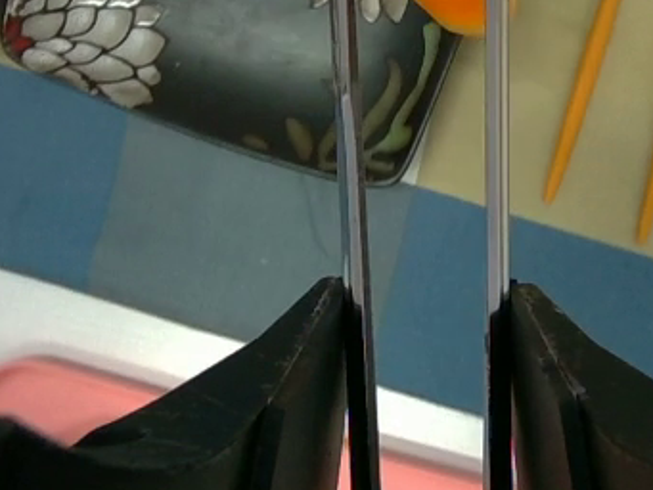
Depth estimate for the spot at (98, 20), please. 13.7 inches
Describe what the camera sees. Two gripper fingers reach over a surface covered by a mat or cloth with blue, grey-blue and beige areas. A dark dish with a flower and leaf design sits near the top, with part of a rounded orange object beside it and thin orange sticks to the right. Below the mat there is a white strip and something pink.
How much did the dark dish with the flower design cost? The photo can't show what the dish cost.
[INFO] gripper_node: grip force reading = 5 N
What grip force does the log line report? 5 N
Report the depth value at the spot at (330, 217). 13.7 inches
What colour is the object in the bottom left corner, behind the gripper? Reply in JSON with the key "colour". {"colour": "pink"}
